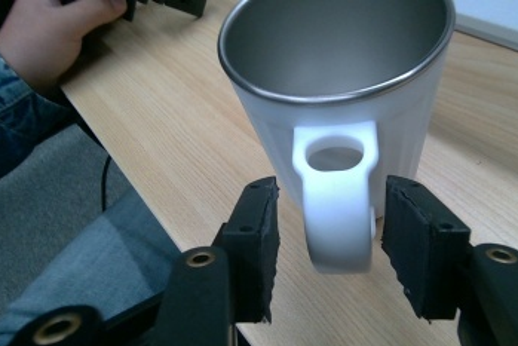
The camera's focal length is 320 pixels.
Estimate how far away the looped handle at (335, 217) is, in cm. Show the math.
True span ≈ 4.7 cm
Edge pixels: (335, 125), (335, 272)
Apparent span = 272 - 125 = 147 px
Depth = focal length * true span / apparent span = 320 * 4.7 / 147 = 10.2 cm
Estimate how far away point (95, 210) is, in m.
1.07
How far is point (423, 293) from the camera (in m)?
0.07
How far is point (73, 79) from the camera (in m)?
0.31
